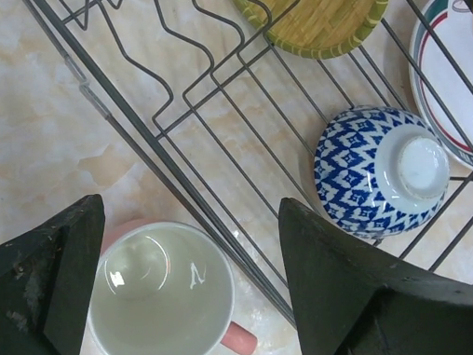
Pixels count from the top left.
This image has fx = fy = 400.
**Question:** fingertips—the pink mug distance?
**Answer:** ~15.1 cm.

